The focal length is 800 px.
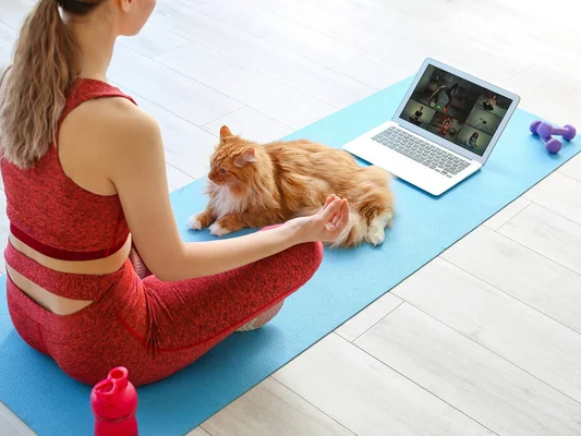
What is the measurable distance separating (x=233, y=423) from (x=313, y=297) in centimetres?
46

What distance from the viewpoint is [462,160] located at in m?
2.54

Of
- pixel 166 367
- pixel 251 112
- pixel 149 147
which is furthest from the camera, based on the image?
pixel 251 112

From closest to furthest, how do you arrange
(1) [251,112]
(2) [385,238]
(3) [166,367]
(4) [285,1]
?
(3) [166,367] < (2) [385,238] < (1) [251,112] < (4) [285,1]

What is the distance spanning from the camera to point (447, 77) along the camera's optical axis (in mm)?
2562

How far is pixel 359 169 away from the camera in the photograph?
7.56 ft

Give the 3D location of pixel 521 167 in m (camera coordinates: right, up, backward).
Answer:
(0.75, 0.17, -2.59)

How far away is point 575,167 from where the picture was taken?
263cm

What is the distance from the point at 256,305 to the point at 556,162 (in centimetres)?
143

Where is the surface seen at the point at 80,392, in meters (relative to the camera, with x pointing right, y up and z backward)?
(-0.44, -0.37, -1.67)

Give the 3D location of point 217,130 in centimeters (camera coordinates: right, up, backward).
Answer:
(-24, 29, -266)

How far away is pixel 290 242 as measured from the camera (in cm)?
160

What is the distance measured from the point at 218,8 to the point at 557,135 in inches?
61.6

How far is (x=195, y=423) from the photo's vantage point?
64.6 inches

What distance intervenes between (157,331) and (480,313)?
0.86 metres

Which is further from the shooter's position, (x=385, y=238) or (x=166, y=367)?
(x=385, y=238)

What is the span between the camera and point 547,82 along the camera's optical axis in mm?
3139

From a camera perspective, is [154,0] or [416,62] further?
[416,62]

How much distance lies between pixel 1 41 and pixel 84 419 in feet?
6.33

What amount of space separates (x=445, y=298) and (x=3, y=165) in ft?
3.76

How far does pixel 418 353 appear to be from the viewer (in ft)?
6.15

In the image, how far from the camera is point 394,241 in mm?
2225
